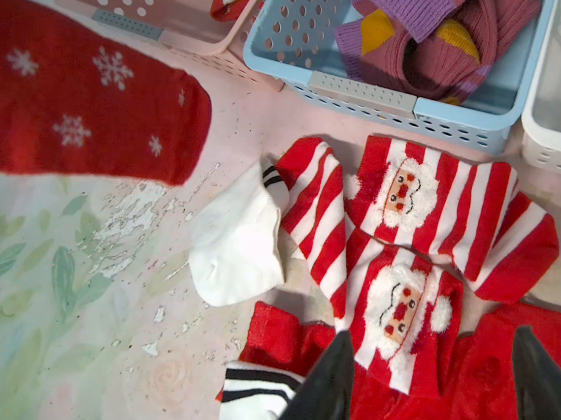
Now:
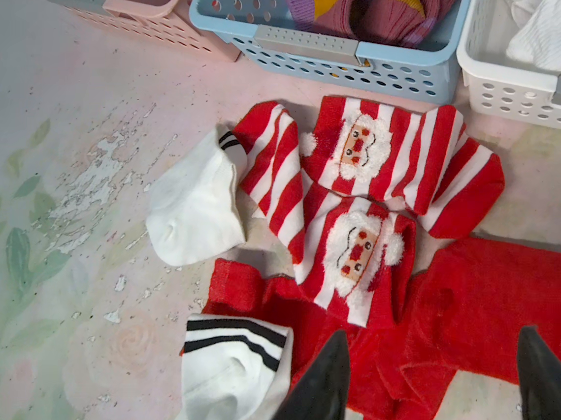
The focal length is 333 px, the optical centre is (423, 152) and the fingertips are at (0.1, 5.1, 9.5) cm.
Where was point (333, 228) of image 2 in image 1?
[375, 280]
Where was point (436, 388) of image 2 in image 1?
out of view
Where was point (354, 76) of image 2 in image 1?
[403, 122]
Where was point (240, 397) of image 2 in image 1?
out of view
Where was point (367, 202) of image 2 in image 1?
[411, 255]
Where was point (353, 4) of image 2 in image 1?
[407, 47]
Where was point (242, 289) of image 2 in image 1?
[281, 338]
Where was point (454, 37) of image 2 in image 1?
[519, 101]
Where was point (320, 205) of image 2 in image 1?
[362, 253]
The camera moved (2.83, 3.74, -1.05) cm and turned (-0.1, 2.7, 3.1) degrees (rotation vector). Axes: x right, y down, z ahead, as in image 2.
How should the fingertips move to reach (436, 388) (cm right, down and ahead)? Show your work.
Same point in image 1: out of view, so can't triangulate
Depth ~ 22.8 cm
Right of the camera ~ 0.8 cm
Down from the camera ~ 15.1 cm
From the fingertips = (right, down, depth) - fingertips = (0.8, 15.1, 22.8) - (0.1, 5.1, 9.5) = (0.7, 10.0, 13.3) cm
Between the fingers? no
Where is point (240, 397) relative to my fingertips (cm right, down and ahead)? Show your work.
Same point in image 1: out of view, so can't triangulate
Depth ~ 23.1 cm
Right of the camera ~ -12.8 cm
Down from the camera ~ 15.9 cm
From the fingertips = (right, down, depth) - fingertips = (-12.8, 15.9, 23.1) - (0.1, 5.1, 9.5) = (-12.9, 10.8, 13.6) cm
Between the fingers? no
